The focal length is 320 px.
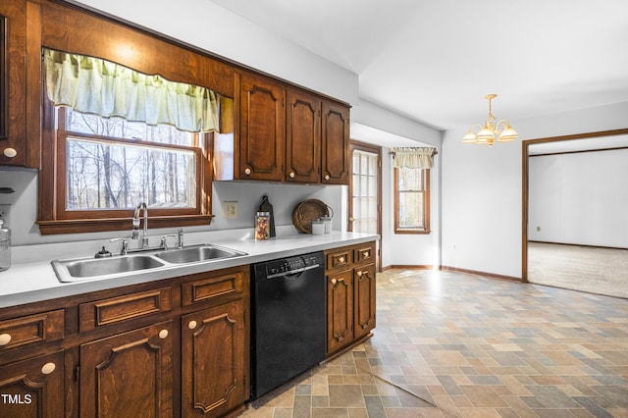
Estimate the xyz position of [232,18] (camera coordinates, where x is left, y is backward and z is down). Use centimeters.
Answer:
(55, -213, -128)

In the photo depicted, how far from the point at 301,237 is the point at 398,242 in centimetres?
337

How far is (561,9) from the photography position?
2.06 metres

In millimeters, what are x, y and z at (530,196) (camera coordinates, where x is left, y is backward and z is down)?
(-5919, -8672, -336)

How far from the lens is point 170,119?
205cm

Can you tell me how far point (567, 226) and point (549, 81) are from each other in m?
6.51

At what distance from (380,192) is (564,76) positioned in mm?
2772

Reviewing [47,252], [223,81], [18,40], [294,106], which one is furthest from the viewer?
[294,106]

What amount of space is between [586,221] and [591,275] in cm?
350

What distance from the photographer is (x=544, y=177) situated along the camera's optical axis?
834 centimetres

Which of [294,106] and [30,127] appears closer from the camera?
[30,127]

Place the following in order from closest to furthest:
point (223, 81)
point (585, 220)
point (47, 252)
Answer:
point (47, 252) → point (223, 81) → point (585, 220)

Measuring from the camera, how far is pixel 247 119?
2.24 m

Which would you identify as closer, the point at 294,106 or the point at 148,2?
the point at 148,2

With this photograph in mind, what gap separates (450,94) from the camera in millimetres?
3752

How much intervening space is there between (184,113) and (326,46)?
127cm

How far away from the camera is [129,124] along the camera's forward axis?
82.1 inches

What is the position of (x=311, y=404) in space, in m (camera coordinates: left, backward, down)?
(0.02, -1.95, 1.20)

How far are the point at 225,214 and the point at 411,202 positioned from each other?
401cm

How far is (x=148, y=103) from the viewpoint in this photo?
6.43 feet

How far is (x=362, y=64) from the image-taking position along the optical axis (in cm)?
292

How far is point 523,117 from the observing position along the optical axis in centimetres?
471

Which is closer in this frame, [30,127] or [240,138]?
[30,127]
